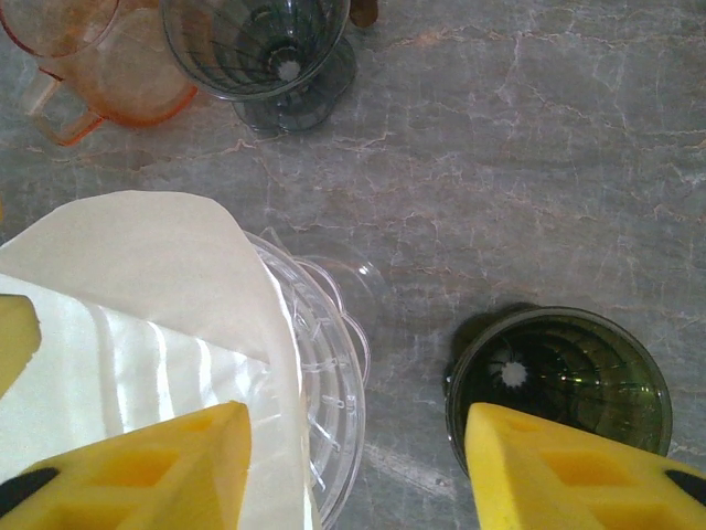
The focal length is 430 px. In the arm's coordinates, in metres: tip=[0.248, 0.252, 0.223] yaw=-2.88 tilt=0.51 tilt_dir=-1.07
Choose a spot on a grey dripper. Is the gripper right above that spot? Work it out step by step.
Grey dripper: at (265, 44)
Where the gripper would land: (398, 324)
Offset right in the image ≈ -0.089 m
Offset up in the image ≈ 0.194 m
Image right, in the arm's axes = (cos(yaw), sin(yaw)) = (cos(-2.88), sin(-2.88)) = (-0.966, -0.259)
Image up, in the arm's axes = (-sin(yaw), cos(yaw)) = (0.259, -0.966)
Move = offset right × image right + offset up × image up = -0.089 × (-0.966, -0.259) + 0.194 × (0.259, -0.966) = (0.136, -0.164) m
Goal = tip + move = (0.248, 0.252) + (0.136, -0.164) = (0.384, 0.088) m
Length of the move = √(0.136² + (-0.164)²) = 0.213 m
Lined up (within 0.02 m)? 0.213 ≥ 0.02, so no
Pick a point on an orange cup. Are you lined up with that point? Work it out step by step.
Orange cup: at (88, 55)
Where the gripper would land: (398, 324)
Offset right in the image ≈ -0.232 m
Offset up in the image ≈ 0.202 m
Image right, in the arm's axes = (cos(yaw), sin(yaw)) = (cos(-2.88), sin(-2.88)) = (-0.966, -0.259)
Image up, in the arm's axes = (-sin(yaw), cos(yaw)) = (0.259, -0.966)
Move = offset right × image right + offset up × image up = -0.232 × (-0.966, -0.259) + 0.202 × (0.259, -0.966) = (0.276, -0.135) m
Goal = tip + move = (0.248, 0.252) + (0.276, -0.135) = (0.524, 0.117) m
Length of the move = √(0.276² + (-0.135)²) = 0.307 m
Lined up (within 0.02 m)? 0.307 ≥ 0.02, so no
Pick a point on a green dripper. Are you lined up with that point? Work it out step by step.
Green dripper: at (557, 388)
Where the gripper would land: (398, 324)
Offset right in the image ≈ 0.101 m
Offset up in the image ≈ -0.037 m
Image right, in the arm's axes = (cos(yaw), sin(yaw)) = (cos(-2.88), sin(-2.88)) = (-0.966, -0.259)
Image up, in the arm's axes = (-sin(yaw), cos(yaw)) = (0.259, -0.966)
Move = offset right × image right + offset up × image up = 0.101 × (-0.966, -0.259) + (-0.037) × (0.259, -0.966) = (-0.107, 0.010) m
Goal = tip + move = (0.248, 0.252) + (-0.107, 0.010) = (0.141, 0.262) m
Length of the move = √((-0.107)² + 0.010²) = 0.107 m
Lined up (within 0.02 m)? 0.107 ≥ 0.02, so no
